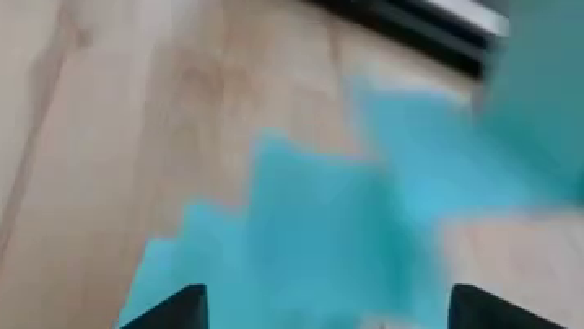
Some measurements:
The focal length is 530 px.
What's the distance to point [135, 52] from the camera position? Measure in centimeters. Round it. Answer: roughly 32 cm
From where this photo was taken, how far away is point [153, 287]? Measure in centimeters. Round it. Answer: roughly 23 cm
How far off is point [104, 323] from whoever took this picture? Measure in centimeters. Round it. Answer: roughly 21 cm
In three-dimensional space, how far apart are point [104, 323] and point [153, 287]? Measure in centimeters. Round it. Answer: roughly 3 cm
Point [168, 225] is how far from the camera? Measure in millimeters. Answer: roughly 255 mm
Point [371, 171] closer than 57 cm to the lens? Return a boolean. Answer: true
